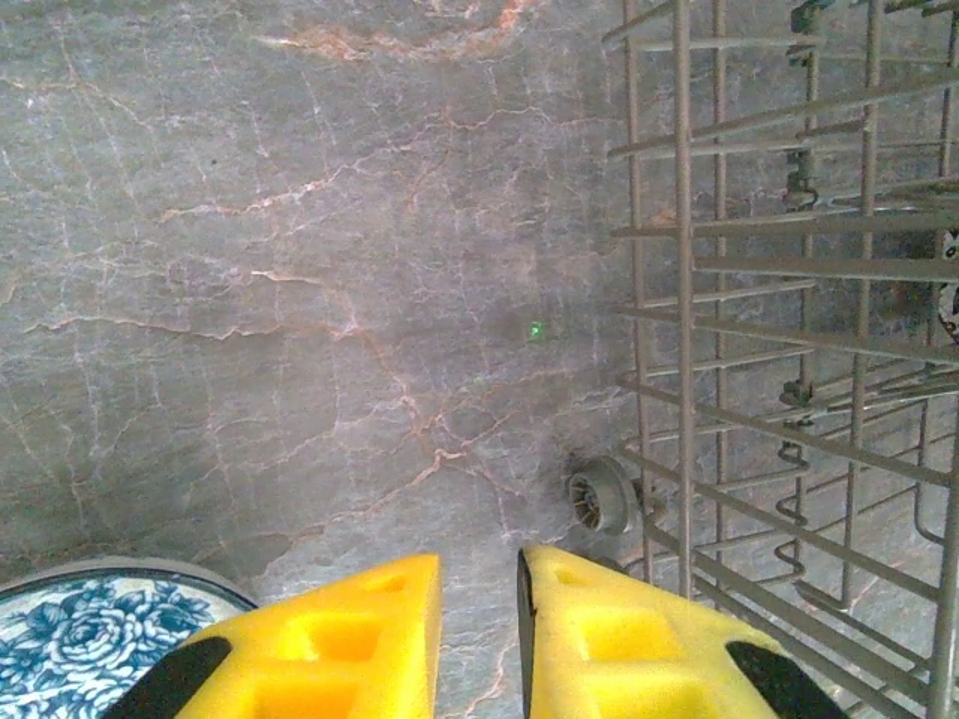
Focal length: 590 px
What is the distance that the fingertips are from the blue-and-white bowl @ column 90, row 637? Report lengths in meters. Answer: about 0.172 m
